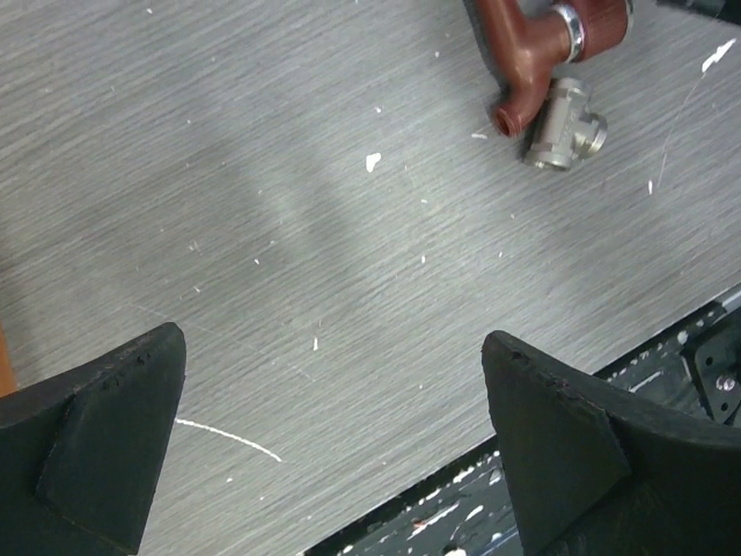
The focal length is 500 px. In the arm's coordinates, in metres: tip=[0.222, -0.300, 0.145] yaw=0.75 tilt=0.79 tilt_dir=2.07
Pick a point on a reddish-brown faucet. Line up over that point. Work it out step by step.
Reddish-brown faucet: at (579, 29)
Spot straight below the gripper: (278, 287)
Error right in the picture ≈ 0.153 m
Error up in the picture ≈ 0.135 m
Picture right, in the arm's axes = (cos(yaw), sin(yaw)) = (cos(0.75), sin(0.75)) = (0.732, 0.682)
Picture up, in the arm's axes = (-sin(yaw), cos(yaw)) = (-0.682, 0.732)
Move = error right * picture right + error up * picture up = 0.153 * (0.732, 0.682) + 0.135 * (-0.682, 0.732) = (0.020, 0.203) m
Goal = tip + move = (0.222, -0.300) + (0.020, 0.203) = (0.242, -0.097) m
Distance to move = sqrt(0.020^2 + 0.203^2) = 0.204 m
Lined up to begin with (within 0.02 m)? 0.204 >= 0.02, so no
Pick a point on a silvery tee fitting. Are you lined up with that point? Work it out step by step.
Silvery tee fitting: at (572, 130)
Spot straight below the gripper: (278, 287)
Error right in the picture ≈ 0.156 m
Error up in the picture ≈ 0.085 m
Picture right, in the arm's axes = (cos(yaw), sin(yaw)) = (cos(0.75), sin(0.75)) = (0.732, 0.682)
Picture up, in the arm's axes = (-sin(yaw), cos(yaw)) = (-0.682, 0.732)
Move = error right * picture right + error up * picture up = 0.156 * (0.732, 0.682) + 0.085 * (-0.682, 0.732) = (0.056, 0.169) m
Goal = tip + move = (0.222, -0.300) + (0.056, 0.169) = (0.278, -0.131) m
Distance to move = sqrt(0.056^2 + 0.169^2) = 0.178 m
Lined up (within 0.02 m)? 0.178 >= 0.02, so no
